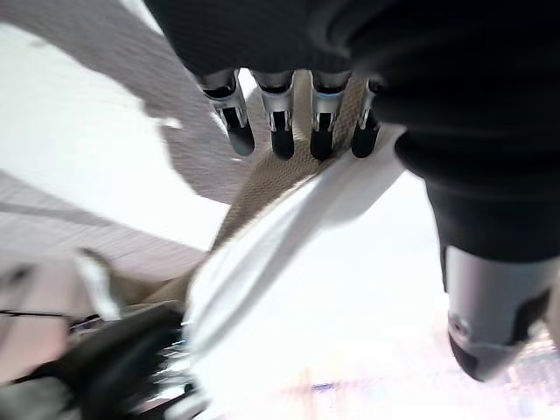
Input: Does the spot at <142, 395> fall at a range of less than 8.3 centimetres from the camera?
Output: No
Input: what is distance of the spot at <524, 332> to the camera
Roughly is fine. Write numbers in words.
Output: Eight centimetres
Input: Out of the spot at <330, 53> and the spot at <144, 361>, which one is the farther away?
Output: The spot at <144, 361>
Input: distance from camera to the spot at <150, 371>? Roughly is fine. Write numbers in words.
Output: Twenty centimetres
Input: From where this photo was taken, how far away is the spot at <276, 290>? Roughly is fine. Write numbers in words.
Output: Nineteen centimetres
